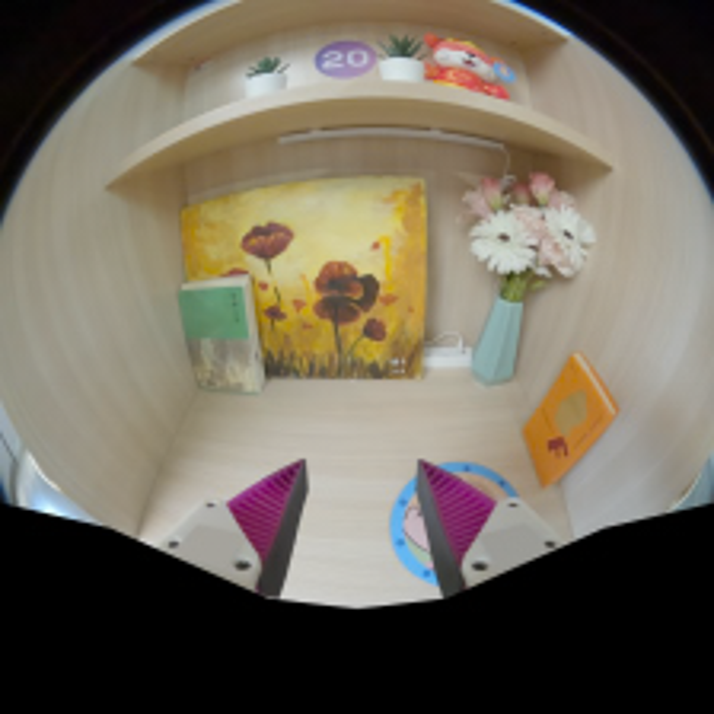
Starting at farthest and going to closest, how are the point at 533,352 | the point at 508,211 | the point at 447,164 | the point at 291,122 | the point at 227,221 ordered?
the point at 533,352 > the point at 227,221 > the point at 447,164 > the point at 508,211 > the point at 291,122

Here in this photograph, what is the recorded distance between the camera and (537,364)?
478mm

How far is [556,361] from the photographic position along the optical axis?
16.12 inches

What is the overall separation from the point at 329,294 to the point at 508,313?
328 mm

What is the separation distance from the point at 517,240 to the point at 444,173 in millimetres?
199

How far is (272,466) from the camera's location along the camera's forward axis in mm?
430

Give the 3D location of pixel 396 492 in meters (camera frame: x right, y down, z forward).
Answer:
(0.060, 0.209, 0.389)

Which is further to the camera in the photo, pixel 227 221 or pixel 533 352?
pixel 533 352

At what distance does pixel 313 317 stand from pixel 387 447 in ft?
0.906

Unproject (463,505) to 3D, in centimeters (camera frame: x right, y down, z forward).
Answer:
(4.5, 6.4, 10.1)

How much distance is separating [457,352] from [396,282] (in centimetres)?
23.1

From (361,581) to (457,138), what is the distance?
698 millimetres

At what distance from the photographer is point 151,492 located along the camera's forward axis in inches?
14.22

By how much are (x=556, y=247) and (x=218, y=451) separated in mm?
659

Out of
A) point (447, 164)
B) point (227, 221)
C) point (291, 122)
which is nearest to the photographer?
point (291, 122)

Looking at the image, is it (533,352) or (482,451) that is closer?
(482,451)

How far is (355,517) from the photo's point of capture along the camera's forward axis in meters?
0.359

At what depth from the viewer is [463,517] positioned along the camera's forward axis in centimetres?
9.1

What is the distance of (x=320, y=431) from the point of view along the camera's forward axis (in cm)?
49.0

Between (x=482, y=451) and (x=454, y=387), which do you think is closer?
(x=482, y=451)

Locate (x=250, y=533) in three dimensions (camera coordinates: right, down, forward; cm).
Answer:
(-3.8, 6.4, 7.9)

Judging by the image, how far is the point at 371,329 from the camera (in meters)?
0.530

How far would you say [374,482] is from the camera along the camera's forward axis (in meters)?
0.404
